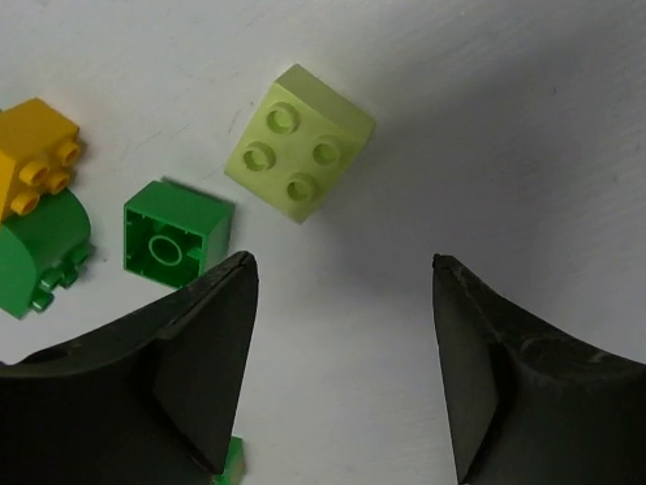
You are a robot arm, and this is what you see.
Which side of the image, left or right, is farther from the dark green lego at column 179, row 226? right
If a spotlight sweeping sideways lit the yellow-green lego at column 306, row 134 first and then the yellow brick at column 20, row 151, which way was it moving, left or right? left
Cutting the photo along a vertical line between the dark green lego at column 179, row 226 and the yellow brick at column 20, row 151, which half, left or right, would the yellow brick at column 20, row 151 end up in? left
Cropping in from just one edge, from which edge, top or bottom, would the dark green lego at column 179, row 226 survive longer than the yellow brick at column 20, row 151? top
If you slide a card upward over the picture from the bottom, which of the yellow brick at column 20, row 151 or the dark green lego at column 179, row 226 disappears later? the yellow brick
